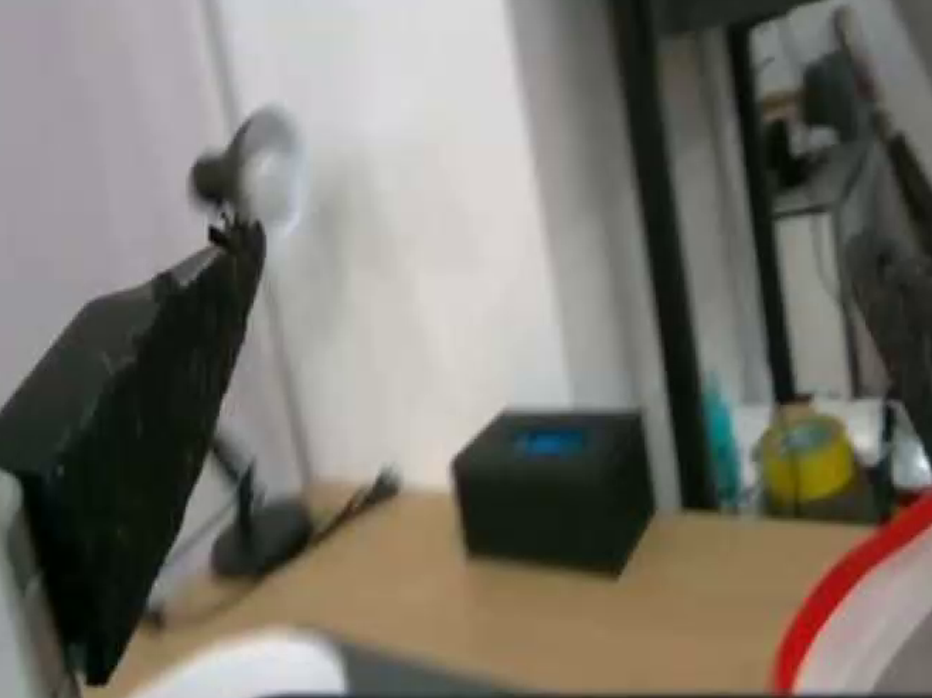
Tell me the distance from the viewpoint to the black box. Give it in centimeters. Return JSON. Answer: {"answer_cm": 74.2}
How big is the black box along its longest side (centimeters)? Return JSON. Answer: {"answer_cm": 22.8}
